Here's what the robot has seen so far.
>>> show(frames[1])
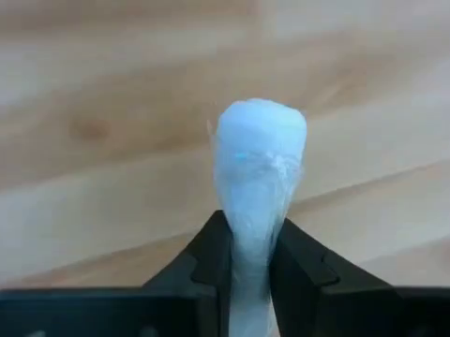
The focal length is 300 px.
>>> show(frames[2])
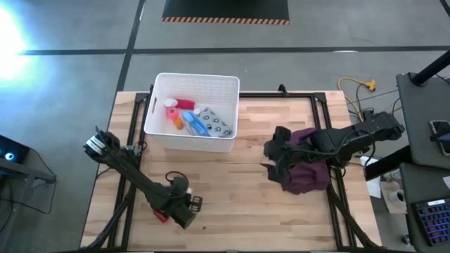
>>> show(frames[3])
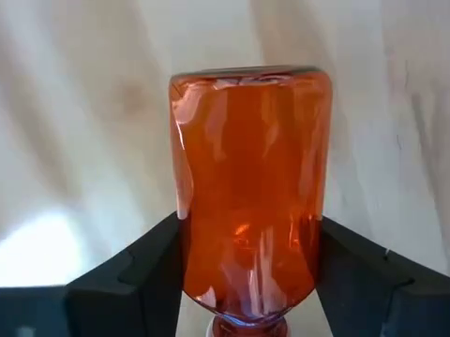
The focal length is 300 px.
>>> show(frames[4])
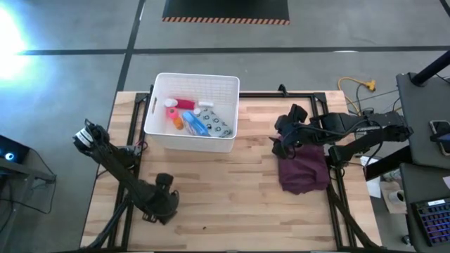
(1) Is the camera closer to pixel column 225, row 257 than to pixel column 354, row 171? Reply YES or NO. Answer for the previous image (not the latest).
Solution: YES
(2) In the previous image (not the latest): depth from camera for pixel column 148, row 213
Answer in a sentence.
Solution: It's 157 mm away.
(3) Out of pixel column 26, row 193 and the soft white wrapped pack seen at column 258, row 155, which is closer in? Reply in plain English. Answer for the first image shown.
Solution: The soft white wrapped pack seen at column 258, row 155, I think.
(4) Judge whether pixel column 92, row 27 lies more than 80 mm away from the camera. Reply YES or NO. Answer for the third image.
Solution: YES
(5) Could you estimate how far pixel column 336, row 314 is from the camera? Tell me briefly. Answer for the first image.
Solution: About 52 mm.
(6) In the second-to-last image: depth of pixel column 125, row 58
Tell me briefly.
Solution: Roughly 128 mm.
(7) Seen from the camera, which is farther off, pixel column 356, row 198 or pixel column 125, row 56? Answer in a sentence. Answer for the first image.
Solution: The farther one is pixel column 356, row 198.
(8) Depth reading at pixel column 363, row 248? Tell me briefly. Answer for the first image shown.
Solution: 181 mm.
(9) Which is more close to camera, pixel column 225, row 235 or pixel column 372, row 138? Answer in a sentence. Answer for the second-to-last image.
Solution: Pretty sure it's pixel column 225, row 235.
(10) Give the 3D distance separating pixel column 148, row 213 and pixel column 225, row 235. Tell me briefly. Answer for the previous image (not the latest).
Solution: Approximately 86 mm.
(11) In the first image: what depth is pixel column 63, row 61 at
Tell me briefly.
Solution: Around 141 mm.
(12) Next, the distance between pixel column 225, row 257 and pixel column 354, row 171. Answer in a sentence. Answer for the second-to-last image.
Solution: It's about 86 mm.
